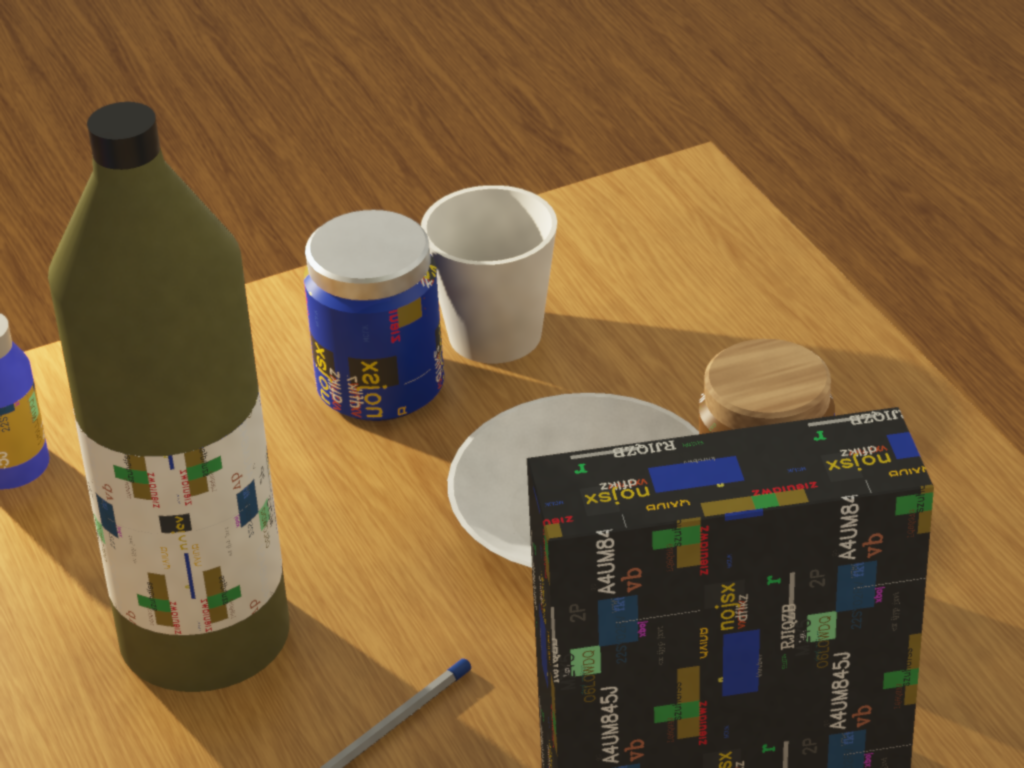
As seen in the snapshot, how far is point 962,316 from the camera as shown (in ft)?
9.380

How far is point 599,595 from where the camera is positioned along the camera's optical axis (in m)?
1.081

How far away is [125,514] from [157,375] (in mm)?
91

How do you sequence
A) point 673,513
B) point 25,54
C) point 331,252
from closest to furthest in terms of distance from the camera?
point 673,513
point 331,252
point 25,54

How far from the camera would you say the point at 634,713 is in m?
1.129

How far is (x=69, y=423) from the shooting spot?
4.768 ft

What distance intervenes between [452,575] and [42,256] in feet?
5.821

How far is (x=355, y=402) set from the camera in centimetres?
143.0

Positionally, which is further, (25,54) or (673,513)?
(25,54)

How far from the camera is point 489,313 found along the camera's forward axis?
1450 millimetres

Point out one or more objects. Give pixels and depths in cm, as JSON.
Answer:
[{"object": "cup", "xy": [493, 292], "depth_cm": 143.7}, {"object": "jar", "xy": [374, 315], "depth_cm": 139.0}]

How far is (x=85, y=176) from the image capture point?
3.148m

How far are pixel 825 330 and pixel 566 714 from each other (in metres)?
0.438

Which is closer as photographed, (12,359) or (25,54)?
(12,359)

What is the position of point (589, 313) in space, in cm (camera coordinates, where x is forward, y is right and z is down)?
(151.3, 4.6, -4.2)

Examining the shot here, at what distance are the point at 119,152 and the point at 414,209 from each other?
6.404ft

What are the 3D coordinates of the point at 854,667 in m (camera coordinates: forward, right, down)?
(1.134, 0.151, 0.125)

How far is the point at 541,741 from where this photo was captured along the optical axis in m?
1.204
